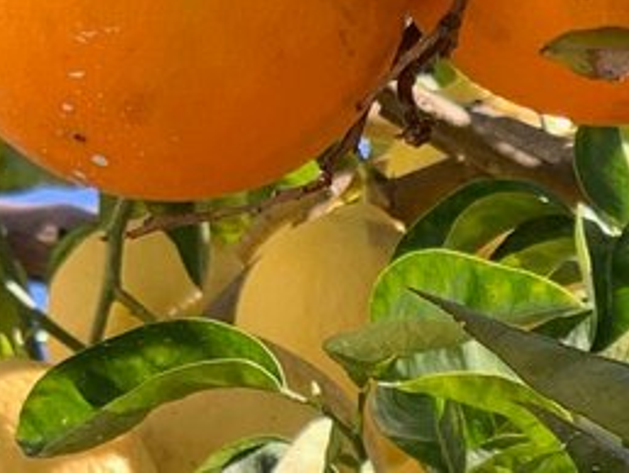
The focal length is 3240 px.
Q: how far away is the yellow lemon at (318, 284) from the camera in this shot
1. 3.92 metres
2. 0.83 metres
3. 1.80 metres
4. 0.38 metres
A: 2. 0.83 metres
Q: the camera and point (169, 154) more than 0.3 metres apart?
1. Yes
2. No
A: 1. Yes
Q: What is the distance between the camera and point (154, 8)?
1. 0.55 metres
2. 0.80 metres
A: 1. 0.55 metres
Q: Quick check: how far is the yellow lemon at (318, 284) from point (154, 8)?
1. 0.29 metres
2. 0.10 metres
3. 0.49 metres
4. 0.17 metres
A: 1. 0.29 metres
Q: Report the depth value at point (483, 18).
1. 0.58 metres
2. 1.50 metres
3. 0.94 metres
4. 0.37 metres
A: 1. 0.58 metres
Q: Tell me how far into the scene point (201, 98) sits, measured from the camera.
1. 0.27 metres
2. 0.56 metres
A: 2. 0.56 metres
Q: Between point (201, 98) and point (483, 18), how far is it?
1. 0.10 metres
2. 0.06 metres
A: 2. 0.06 metres
